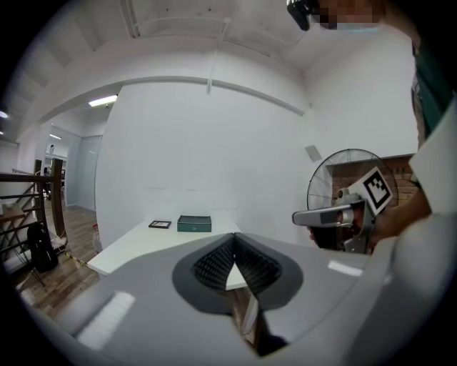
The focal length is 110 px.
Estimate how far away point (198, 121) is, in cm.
83.5
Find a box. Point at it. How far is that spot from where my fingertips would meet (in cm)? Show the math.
Where the fingertips would meet: at (237, 231), depth ≈ 11.0 cm
Box: at (193, 224), depth ≈ 68.7 cm
Forward = object depth − fingertip depth = 68.7 − 11.0 = 57.7 cm
Right of the fingertips ≈ -25.3 cm
Down from the fingertips ≈ 23.8 cm
Total distance = √(forward² + right² + down²) = √(57.7² + (-25.3)² + 23.8²) = 67.3 cm
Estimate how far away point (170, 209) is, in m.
0.77
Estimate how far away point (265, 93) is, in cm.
95.4
